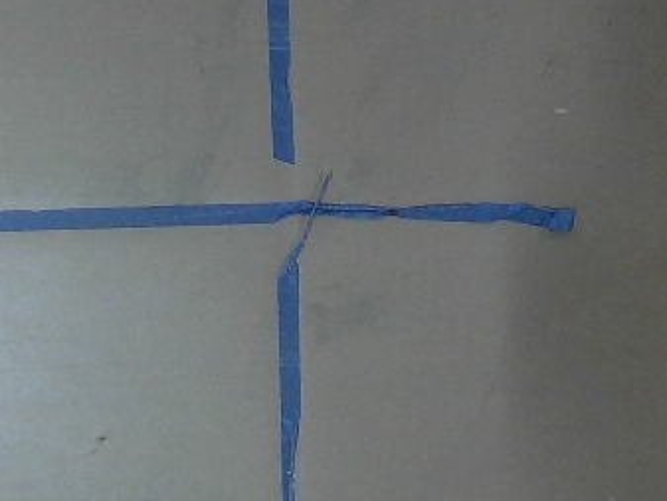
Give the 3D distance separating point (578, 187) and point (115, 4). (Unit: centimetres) roughly 23 cm
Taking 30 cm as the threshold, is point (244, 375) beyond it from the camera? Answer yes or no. yes
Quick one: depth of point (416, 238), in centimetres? roughly 44 cm
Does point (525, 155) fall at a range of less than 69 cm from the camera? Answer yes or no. yes
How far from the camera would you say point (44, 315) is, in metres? roughly 0.44 m
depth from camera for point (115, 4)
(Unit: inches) roughly 16 in
